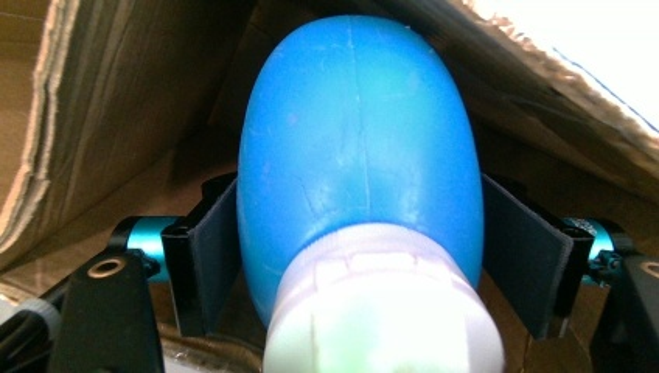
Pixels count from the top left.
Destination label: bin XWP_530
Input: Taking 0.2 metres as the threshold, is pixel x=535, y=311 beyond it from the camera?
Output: No
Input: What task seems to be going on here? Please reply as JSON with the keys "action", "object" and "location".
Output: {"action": "gripping", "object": "blue bottle with a white cap", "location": "cardboard box"}
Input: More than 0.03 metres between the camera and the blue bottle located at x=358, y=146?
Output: Yes
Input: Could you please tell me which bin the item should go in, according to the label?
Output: The item should go in bin XWP_530.
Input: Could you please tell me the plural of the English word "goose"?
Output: Geese
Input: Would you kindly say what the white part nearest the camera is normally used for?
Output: Closing a container
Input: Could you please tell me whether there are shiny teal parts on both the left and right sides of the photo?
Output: Yes, there is a shiny teal part on each side.
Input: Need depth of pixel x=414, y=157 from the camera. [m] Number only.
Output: 0.061
